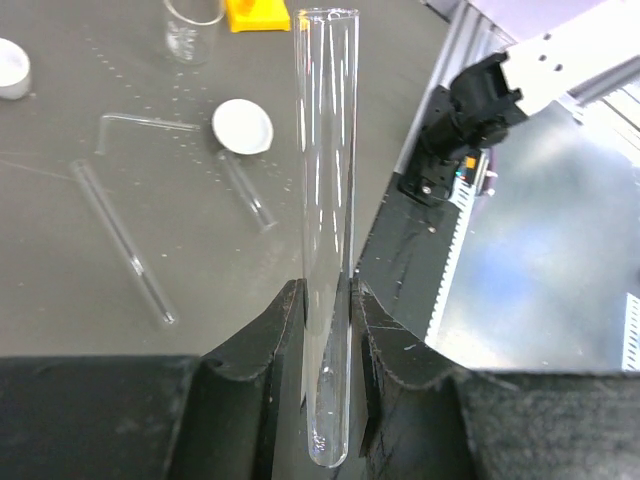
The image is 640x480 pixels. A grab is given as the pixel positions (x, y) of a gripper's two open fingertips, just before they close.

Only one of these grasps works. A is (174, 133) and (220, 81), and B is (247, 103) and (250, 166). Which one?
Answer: B

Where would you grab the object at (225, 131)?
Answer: [[203, 116], [276, 149]]

